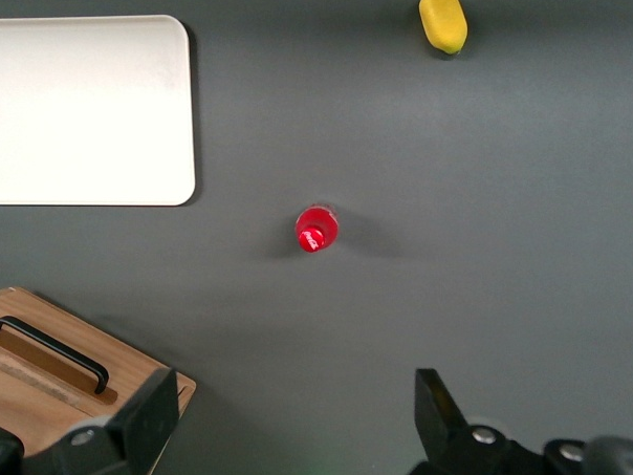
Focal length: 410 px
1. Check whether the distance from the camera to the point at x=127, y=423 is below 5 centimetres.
nope
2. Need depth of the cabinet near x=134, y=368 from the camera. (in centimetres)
62.0 centimetres
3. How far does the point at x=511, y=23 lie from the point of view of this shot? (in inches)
21.7 inches
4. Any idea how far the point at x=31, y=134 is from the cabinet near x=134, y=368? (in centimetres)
39.1 centimetres
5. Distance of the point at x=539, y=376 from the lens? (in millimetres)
632 millimetres
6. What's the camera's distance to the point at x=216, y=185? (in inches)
24.0 inches
